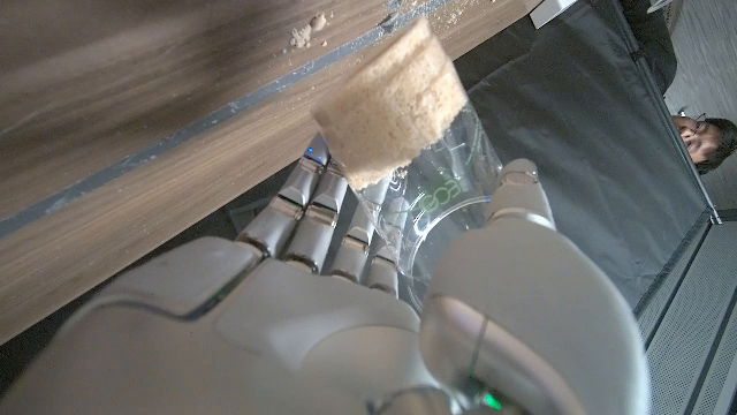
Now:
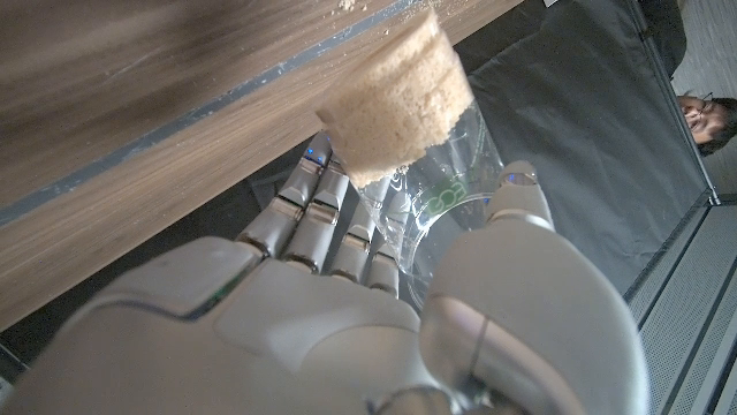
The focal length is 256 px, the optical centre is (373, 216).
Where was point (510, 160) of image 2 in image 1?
hidden
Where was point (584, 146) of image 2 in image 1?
[579, 167]
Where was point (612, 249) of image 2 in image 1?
[611, 272]
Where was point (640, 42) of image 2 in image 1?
[632, 62]
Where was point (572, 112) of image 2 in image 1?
[566, 132]
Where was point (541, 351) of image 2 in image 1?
on the gripper
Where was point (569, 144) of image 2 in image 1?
[563, 165]
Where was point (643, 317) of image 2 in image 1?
[647, 338]
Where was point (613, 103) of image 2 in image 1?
[607, 122]
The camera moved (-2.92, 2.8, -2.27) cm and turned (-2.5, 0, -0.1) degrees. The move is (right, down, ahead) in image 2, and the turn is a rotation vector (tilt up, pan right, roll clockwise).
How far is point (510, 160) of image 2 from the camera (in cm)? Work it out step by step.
Same point in image 1: hidden, so can't triangulate
Depth by eye ≈ 66.0 cm
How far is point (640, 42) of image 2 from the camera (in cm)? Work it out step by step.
Same point in image 1: (632, 62)
Lens distortion: small, but non-square pixels can throw off triangulation
Depth by eye ≈ 86.8 cm
